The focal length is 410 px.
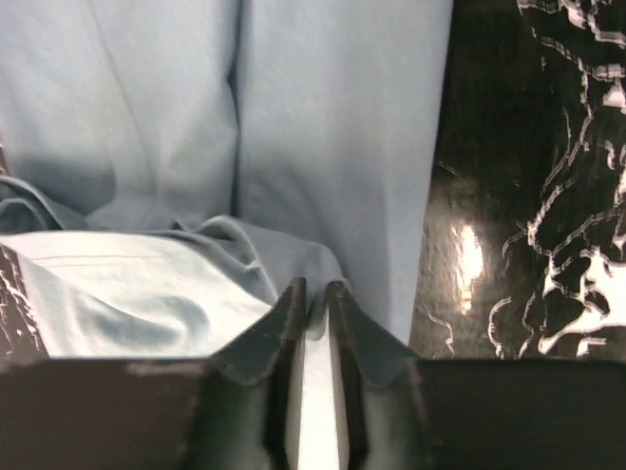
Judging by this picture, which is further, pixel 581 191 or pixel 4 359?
pixel 4 359

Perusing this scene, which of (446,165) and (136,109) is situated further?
(136,109)

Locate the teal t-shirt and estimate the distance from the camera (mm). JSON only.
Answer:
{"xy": [338, 113], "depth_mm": 179}

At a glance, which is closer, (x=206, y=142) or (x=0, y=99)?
(x=206, y=142)

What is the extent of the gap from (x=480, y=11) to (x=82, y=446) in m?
0.176

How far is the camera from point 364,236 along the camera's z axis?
0.198 metres

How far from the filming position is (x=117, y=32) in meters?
0.195

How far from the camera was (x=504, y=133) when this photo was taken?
0.167 m

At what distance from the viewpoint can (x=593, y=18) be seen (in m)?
0.141

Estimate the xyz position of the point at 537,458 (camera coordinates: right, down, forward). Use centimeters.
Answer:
(1.6, 1.6, 2.9)

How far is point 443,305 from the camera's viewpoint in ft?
0.687

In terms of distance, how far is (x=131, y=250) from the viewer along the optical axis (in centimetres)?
19.8

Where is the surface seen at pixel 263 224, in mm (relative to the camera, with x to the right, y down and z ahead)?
(-25, -5, 212)

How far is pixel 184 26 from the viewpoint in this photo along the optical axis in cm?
18.1

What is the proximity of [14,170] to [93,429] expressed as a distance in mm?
278

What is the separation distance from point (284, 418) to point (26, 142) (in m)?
0.246

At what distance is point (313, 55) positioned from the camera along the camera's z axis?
17.3 centimetres

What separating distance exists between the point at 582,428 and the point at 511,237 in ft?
0.551
